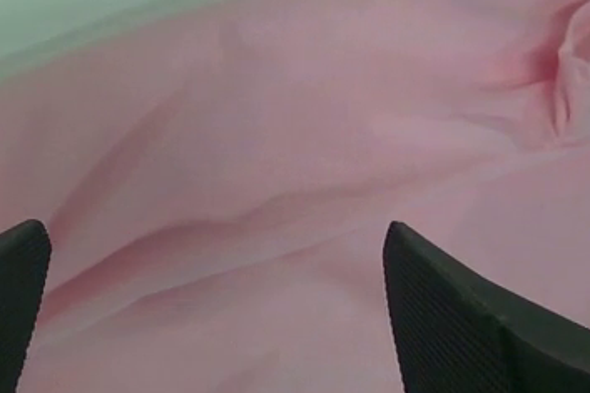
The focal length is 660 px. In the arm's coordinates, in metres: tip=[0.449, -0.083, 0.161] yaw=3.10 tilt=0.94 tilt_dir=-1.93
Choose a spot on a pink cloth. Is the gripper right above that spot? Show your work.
Pink cloth: at (547, 102)
Going straight down, the gripper lands at: (91, 194)
Gap right in the image ~ 0.263 m
Gap up in the image ~ 0.050 m
Image right, in the arm's axes = (cos(yaw), sin(yaw)) = (cos(3.10), sin(3.10)) = (-0.999, 0.042)
Image up, in the arm's axes = (-sin(yaw), cos(yaw)) = (-0.042, -0.999)
Move = gap right * image right + gap up * image up = 0.263 * (-0.999, 0.042) + 0.050 * (-0.042, -0.999) = (-0.265, -0.039) m
Target = tip + move = (0.449, -0.083) + (-0.265, -0.039) = (0.184, -0.122) m
Length of the move = sqrt((-0.265)**2 + (-0.039)**2) = 0.268 m
Lined up (within 0.02 m)? 0.268 >= 0.02, so no
